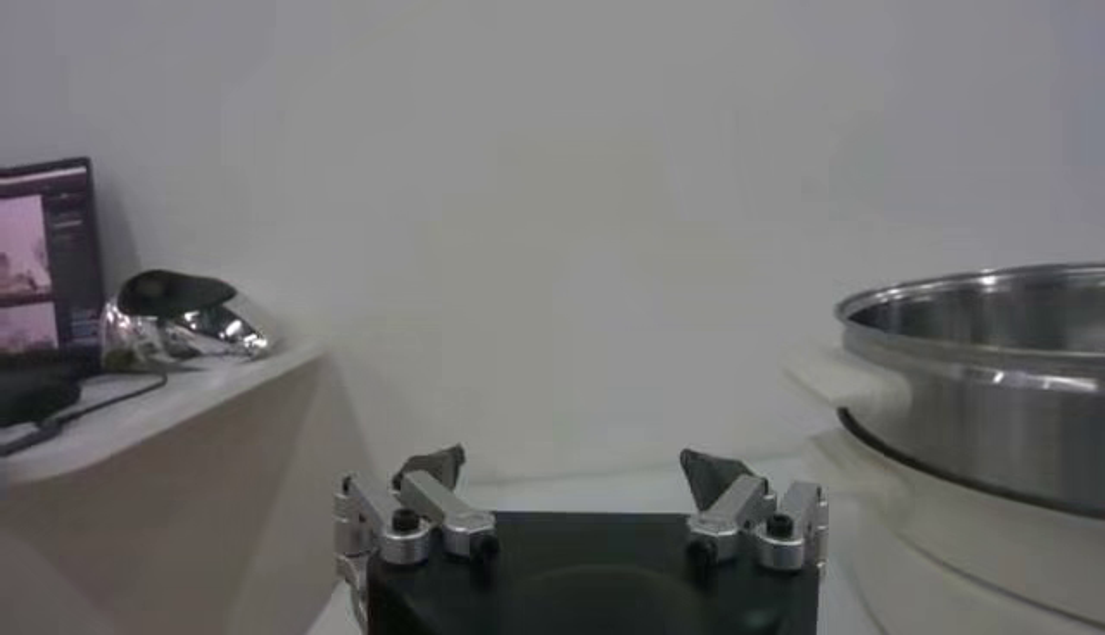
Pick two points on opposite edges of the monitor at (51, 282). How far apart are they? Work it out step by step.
True size: about 25.6 cm
Edge pixels: (51, 163), (51, 356)
Apparent size = 356 - 163 = 193 px
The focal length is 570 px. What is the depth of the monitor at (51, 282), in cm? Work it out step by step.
Depth = focal length * true size / apparent size = 570 * 25.6 / 193 = 75.6 cm
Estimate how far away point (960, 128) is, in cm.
62.1
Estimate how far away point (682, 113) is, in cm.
65.6
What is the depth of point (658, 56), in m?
0.65
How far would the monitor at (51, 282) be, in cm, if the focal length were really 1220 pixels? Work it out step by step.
Depth = focal length * true size / apparent size = 1220 * 25.6 / 193 = 161.8 cm
